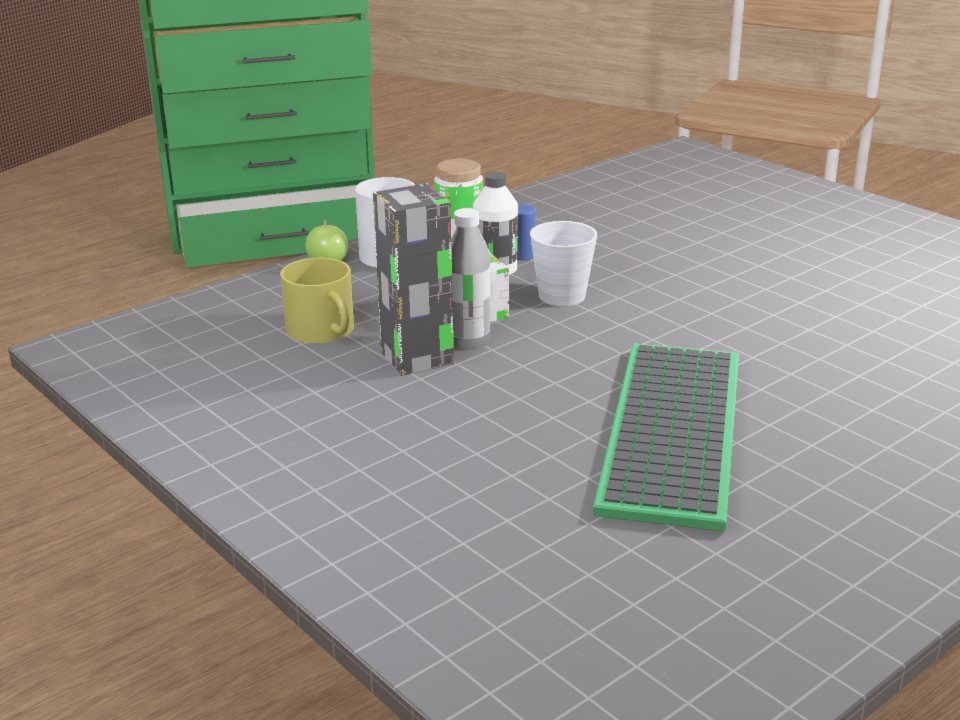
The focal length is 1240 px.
I want to know how far the mug at (317, 303) is from the camera.
A: 5.1 feet
B: 8.2 feet
A: 5.1 feet
Report the point-to-point distance between the cup at (563, 262) and the mug at (317, 303).
A: 0.7 feet
B: 1.1 feet
C: 1.6 feet
D: 2.4 feet
B: 1.1 feet
Let me know the depth of the cylinder at (524, 230).
A: 4.1 feet
B: 5.8 feet
B: 5.8 feet
